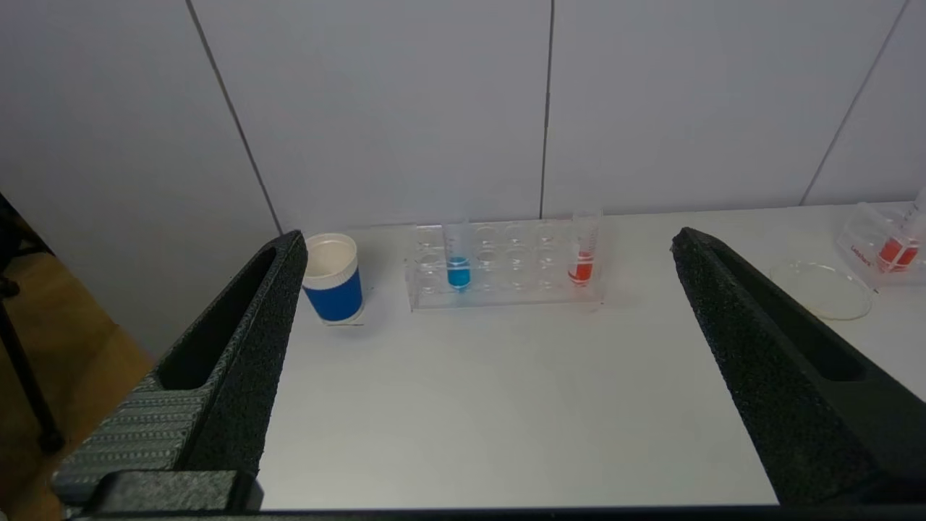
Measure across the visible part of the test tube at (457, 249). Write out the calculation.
Real size ≈ 8.4 cm
Endpoints: (455, 223), (462, 289)
Apparent size = √((462 - 455)² + (289 - 223)²) = 66 px
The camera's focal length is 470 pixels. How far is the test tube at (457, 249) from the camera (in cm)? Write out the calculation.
Distance = focal length · real size / apparent size = 470 · 8.4 / 66 = 59.8 cm
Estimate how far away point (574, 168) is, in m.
0.661
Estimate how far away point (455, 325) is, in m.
0.563
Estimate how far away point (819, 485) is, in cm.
7.0
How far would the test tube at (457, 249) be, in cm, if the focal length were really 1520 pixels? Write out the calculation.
Distance = focal length · real size / apparent size = 1520 · 8.4 / 66 = 193.5 cm
